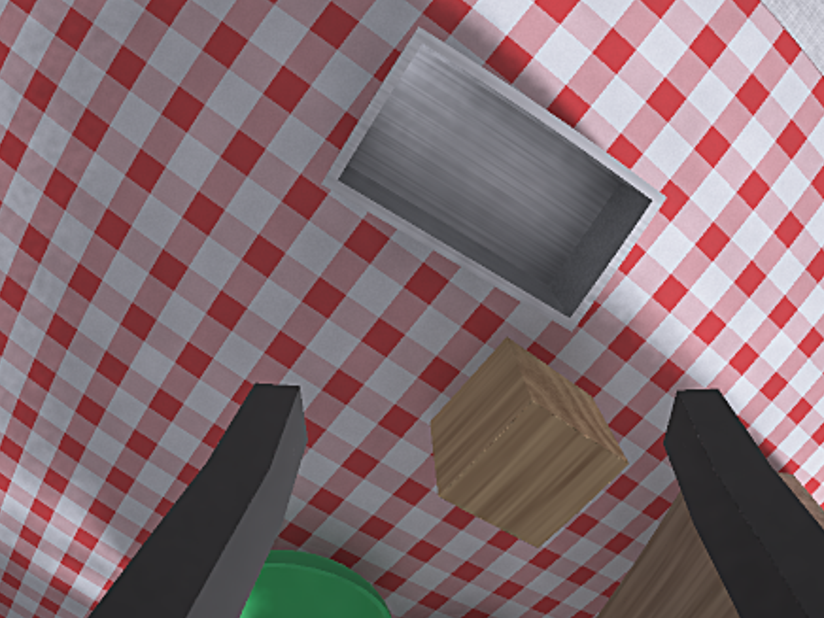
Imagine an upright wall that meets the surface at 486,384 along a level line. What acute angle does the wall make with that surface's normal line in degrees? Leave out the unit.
90
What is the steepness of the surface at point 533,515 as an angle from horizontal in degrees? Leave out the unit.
0
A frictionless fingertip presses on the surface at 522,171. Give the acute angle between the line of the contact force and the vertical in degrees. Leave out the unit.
0
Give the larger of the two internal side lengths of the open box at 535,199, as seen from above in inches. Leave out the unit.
3.7
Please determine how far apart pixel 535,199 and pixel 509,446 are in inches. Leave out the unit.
3.7
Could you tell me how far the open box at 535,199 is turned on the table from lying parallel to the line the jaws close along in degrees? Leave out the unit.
32
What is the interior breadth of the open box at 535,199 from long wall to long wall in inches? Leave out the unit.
2.0
